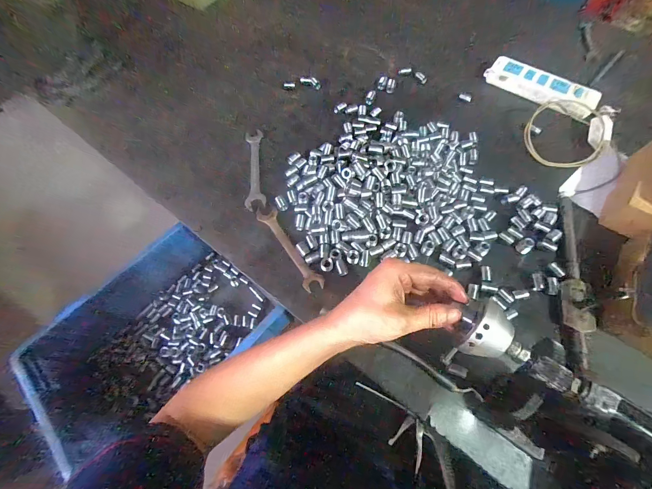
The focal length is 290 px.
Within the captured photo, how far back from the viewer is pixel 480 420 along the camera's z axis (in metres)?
0.372

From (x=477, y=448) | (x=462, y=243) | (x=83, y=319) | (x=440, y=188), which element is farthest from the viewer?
(x=83, y=319)

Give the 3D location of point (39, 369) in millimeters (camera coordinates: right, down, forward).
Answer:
(-529, 230, 526)

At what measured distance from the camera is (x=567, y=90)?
22.06 inches

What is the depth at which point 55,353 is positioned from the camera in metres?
0.546

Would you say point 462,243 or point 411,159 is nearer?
point 462,243

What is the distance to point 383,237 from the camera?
47.0 cm

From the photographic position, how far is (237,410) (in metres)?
0.284

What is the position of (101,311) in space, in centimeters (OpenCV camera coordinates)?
(-46.9, 14.1, 59.8)

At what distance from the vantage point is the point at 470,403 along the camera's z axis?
1.237ft

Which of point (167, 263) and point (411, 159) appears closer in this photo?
point (411, 159)

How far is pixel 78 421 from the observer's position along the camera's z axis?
0.543 meters

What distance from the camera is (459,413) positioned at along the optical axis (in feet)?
1.228

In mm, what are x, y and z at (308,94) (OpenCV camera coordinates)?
(-39, -329, 627)

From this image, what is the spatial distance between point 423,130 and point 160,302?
2.286 ft

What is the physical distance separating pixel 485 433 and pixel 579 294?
242mm

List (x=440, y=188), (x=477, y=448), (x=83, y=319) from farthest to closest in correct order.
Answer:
(x=83, y=319)
(x=440, y=188)
(x=477, y=448)

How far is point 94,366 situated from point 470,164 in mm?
854

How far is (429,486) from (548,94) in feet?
2.428

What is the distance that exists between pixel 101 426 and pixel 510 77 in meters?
1.084

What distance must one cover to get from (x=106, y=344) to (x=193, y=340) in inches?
7.41

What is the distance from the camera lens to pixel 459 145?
53.8 cm

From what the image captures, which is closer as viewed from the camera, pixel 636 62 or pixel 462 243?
pixel 462 243
